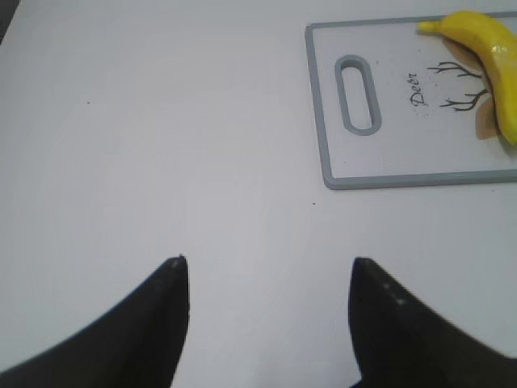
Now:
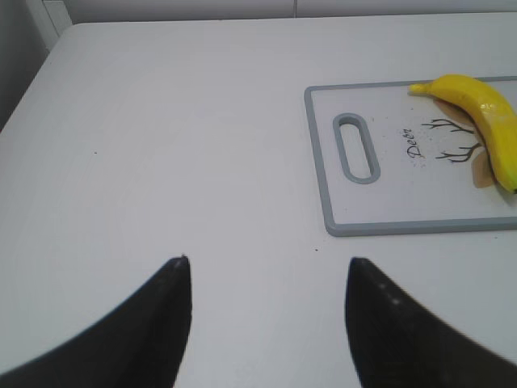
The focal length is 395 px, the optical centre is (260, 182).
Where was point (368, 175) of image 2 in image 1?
[369, 126]
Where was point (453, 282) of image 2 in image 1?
[447, 236]
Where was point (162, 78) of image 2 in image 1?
[152, 13]
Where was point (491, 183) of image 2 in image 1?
[494, 134]
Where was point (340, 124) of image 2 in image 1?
[342, 67]
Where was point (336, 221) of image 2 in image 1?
[334, 175]
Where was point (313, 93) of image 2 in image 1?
[314, 31]
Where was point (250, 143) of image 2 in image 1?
[247, 89]
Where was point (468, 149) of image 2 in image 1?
[473, 97]
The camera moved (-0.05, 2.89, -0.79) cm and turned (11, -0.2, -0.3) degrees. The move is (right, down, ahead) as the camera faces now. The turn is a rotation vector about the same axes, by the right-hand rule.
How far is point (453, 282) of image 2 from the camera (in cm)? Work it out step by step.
In image 1: (447, 236)
Lens distortion: small
Without the rotation = (447, 236) rotated by (-11, 0.2, 0.3) degrees = (457, 318)
Parallax in y = 318 - 282 = 36 px
Pixels from centre = 318 - 182 = 136 px
Depth = (focal length * move down - pixels from centre * move ahead) / parallax = (395 * 2.89 - 136 * (-0.79)) / 36 = (1141.55 - (-107.44)) / 36 = 1248.99 / 36 = 34.7 cm
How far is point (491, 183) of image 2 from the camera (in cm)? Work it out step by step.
In image 1: (494, 134)
Lens distortion: small
Without the rotation = (494, 134) rotated by (-11, 0.2, 0.3) degrees = (495, 211)
Parallax in y = 211 - 183 = 28 px
Pixels from centre = 211 - 182 = 29 px
Depth = (focal length * move down - pixels from centre * move ahead) / parallax = (395 * 2.89 - 29 * (-0.79)) / 28 = (1141.55 - (-22.91)) / 28 = 1164.46 / 28 = 41.6 cm
